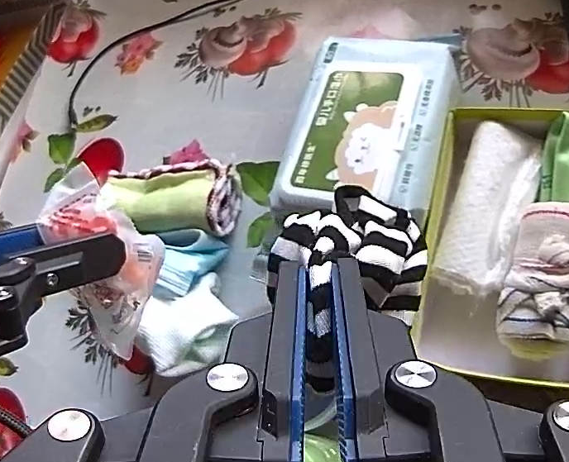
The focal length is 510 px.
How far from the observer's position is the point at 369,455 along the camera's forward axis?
0.074 meters

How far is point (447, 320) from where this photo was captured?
0.885 feet

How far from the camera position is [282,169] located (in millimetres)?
286

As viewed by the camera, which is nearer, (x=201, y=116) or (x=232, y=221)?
(x=232, y=221)

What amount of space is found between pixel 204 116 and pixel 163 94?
0.062m

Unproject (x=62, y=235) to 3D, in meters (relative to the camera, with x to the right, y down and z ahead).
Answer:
(-0.095, 0.004, 0.205)

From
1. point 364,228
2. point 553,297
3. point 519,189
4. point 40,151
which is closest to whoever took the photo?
point 364,228

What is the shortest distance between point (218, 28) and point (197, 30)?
2.6cm

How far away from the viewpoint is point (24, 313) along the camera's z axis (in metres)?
0.152

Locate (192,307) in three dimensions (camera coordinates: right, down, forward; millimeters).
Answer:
(-57, 48, 310)

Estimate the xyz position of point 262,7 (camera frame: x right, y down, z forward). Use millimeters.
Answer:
(-22, -206, 439)

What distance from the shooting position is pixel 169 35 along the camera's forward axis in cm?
47.8

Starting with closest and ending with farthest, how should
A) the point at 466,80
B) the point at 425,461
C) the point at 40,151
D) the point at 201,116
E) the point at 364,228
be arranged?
1. the point at 425,461
2. the point at 364,228
3. the point at 466,80
4. the point at 201,116
5. the point at 40,151

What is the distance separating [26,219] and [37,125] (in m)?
0.108

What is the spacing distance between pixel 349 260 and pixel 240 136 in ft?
0.939

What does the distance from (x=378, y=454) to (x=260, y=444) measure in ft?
0.060

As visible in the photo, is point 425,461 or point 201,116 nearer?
point 425,461

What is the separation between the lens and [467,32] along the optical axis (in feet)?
1.128

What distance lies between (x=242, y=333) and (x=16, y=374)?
0.395 m

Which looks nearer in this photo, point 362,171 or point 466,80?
point 362,171

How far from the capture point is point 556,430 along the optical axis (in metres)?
0.067

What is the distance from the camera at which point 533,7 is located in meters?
0.329

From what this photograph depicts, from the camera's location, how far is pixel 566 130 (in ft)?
0.834
